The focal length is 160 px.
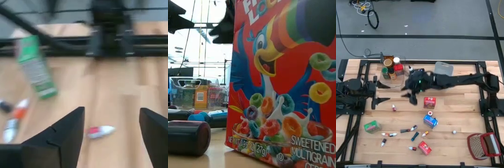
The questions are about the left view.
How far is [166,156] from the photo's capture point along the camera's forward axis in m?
0.067

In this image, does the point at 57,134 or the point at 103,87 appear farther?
the point at 103,87

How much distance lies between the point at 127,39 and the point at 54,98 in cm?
25.0

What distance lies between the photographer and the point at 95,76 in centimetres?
40.4

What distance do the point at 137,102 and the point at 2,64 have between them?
0.399m

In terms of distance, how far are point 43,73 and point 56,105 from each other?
0.273 feet

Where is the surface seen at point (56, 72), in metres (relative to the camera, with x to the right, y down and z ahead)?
(-0.070, -0.031, 0.436)

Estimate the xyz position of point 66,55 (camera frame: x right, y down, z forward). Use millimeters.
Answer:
(-48, -84, 469)

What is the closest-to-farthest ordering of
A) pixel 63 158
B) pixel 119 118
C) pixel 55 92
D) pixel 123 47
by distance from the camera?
pixel 63 158, pixel 119 118, pixel 55 92, pixel 123 47

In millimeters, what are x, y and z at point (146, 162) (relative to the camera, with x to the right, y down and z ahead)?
(106, 133, 258)

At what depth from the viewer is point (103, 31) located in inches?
15.70

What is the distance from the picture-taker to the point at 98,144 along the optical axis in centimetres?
29.3

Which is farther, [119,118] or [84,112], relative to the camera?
[119,118]

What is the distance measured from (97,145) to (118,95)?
11.9 cm

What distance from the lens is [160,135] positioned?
0.072 m

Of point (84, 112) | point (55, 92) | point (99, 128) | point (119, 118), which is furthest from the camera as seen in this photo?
point (55, 92)

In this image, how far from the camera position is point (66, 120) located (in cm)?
8.2

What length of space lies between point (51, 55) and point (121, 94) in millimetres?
243

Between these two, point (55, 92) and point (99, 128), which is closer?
point (99, 128)

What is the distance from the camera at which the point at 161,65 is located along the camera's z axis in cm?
39.1

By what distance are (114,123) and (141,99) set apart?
0.271 ft

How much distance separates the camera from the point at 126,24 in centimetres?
48.3

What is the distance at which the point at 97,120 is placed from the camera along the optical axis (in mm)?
324
